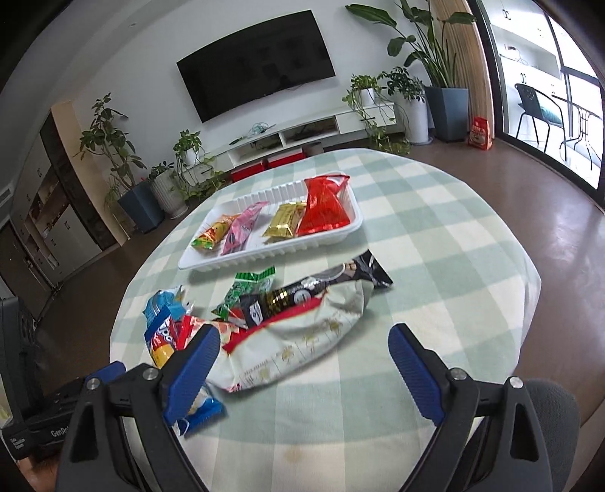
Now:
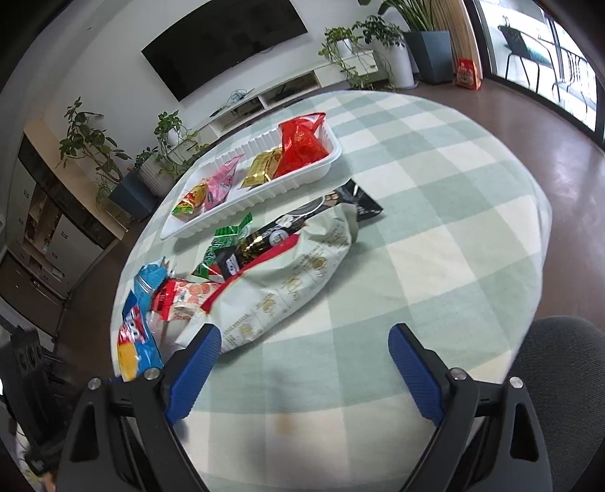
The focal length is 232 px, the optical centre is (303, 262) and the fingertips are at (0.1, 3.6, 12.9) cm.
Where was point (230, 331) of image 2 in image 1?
[250, 373]
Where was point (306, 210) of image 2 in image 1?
[328, 276]
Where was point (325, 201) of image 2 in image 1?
[345, 270]
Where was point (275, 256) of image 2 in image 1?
[299, 314]
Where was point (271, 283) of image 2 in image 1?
[292, 337]
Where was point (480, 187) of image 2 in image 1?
[477, 267]
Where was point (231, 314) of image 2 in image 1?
[252, 359]
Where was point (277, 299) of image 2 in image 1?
[295, 351]
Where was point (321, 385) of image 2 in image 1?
[327, 425]
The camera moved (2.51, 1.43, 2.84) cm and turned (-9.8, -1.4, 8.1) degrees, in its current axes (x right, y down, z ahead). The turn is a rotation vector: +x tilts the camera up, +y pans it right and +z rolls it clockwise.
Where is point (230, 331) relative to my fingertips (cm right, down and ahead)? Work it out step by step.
In image 1: (250, 373)
Lens distortion: significant, but it mostly cancels in the depth
Without the rotation = (250, 373) rotated by (9.8, 1.4, -8.1) degrees = (271, 333)
Shift in x = 271 - 230 = 41 px
Pixels from centre = 271 - 303 = -32 px
Depth = (focal length * move right - pixels from centre * move ahead) / shift = (232 * 2.51 - (-32) * 2.84) / 41 = (582.32 - (-90.88)) / 41 = 673.2 / 41 = 16.4 cm
Right of the camera ~ -5.5 cm
Down from the camera ~ 5.2 cm
Offset = (right, down, depth) - fingertips = (-5.5, 5.2, 16.4) - (0.1, 3.6, 12.9) = (-5.6, 1.6, 3.5) cm
If I closed now, would that point be between the fingertips? no
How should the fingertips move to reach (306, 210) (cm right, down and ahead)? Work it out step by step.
In image 1: (328, 276)
Lens distortion: small
Without the rotation = (328, 276) rotated by (9.8, 1.4, -8.1) degrees = (333, 232)
Shift in x = 333 - 306 = 27 px
Pixels from centre = 333 - 303 = 30 px
Depth = (focal length * move right - pixels from centre * move ahead) / shift = (232 * 2.51 - 30 * 2.84) / 27 = (582.32 - 85.2) / 27 = 497.12 / 27 = 18.4 cm
Right of the camera = (x - centre x) * depth / focal length = (306 - 303) * 18.4 / 232 = 0.2 cm
Down from the camera = (y - centre y) * depth / focal length = (210 - 262) * 18.4 / 232 = -4.1 cm
Offset = (right, down, depth) - fingertips = (0.2, -4.1, 18.4) - (0.1, 3.6, 12.9) = (0.1, -7.7, 5.5) cm
If I closed now, would that point be between the fingertips? no
